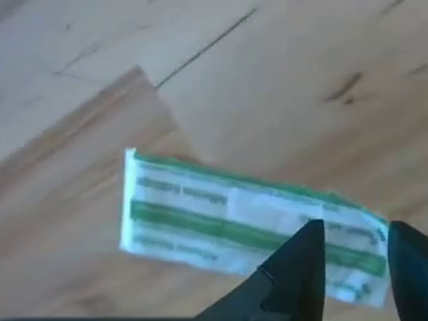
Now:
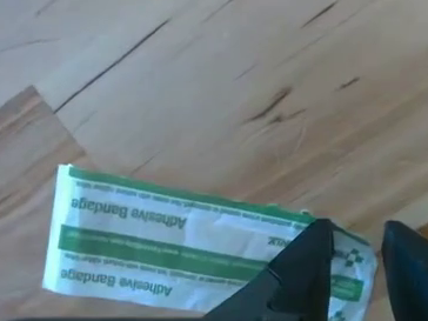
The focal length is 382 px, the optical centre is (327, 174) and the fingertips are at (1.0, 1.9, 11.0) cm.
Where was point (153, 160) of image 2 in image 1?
[235, 134]
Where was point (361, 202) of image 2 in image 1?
[422, 184]
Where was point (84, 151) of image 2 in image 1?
[177, 124]
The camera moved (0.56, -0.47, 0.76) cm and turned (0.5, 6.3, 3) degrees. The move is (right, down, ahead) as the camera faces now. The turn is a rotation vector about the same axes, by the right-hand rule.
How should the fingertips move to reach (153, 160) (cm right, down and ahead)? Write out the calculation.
Match in image 1: (235, 134)
Lens distortion: small
Without the rotation = (235, 134) rotated by (-0.5, -6.3, -3) degrees = (187, 142)
Parallax in x = 187 − 153 = 34 px
Pixels from centre = 187 − 327 = -140 px
Depth = (focal length × move right − pixels from centre × move ahead) ÷ parallax = (382 × 0.56 − (-140) × 0.76) ÷ 34 = (213.92 − (-106.4)) ÷ 34 = 320.32 ÷ 34 = 9.4 cm
Right of the camera = (x − centre x) × depth ÷ focal length = (153 − 327) × 9.4 ÷ 382 = -4.3 cm
Down from the camera = (y − centre y) × depth ÷ focal length = (160 − 174) × 9.4 ÷ 382 = -0.3 cm
Offset = (right, down, depth) − fingertips = (-4.3, -0.3, 9.4) − (1.0, 1.9, 11.0) = (-5.3, -2.2, -1.6) cm
Between the fingers? no
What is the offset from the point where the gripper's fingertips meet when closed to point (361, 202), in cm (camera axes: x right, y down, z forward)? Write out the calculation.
Match in image 1: (422, 184)
Lens distortion: small
Without the rotation = (422, 184) rotated by (-0.5, -6.3, -3) degrees = (379, 183)
Parallax in y = 183 − 202 = -19 px
Pixels from centre = 183 − 174 = 9 px
Depth = (focal length × move down − pixels from centre × move ahead) ÷ parallax = (382 × (-0.47) − 9 × 0.76) ÷ (-19) = (-179.54 − 6.84) ÷ (-19) = -186.38 ÷ (-19) = 9.8 cm
Right of the camera = (x − centre x) × depth ÷ focal length = (361 − 327) × 9.8 ÷ 382 = 0.9 cm
Down from the camera = (y − centre y) × depth ÷ focal length = (202 − 174) × 9.8 ÷ 382 = 0.7 cm
Offset = (right, down, depth) − fingertips = (0.9, 0.7, 9.8) − (1.0, 1.9, 11.0) = (-0.1, -1.2, -1.2) cm
Between the fingers? maybe
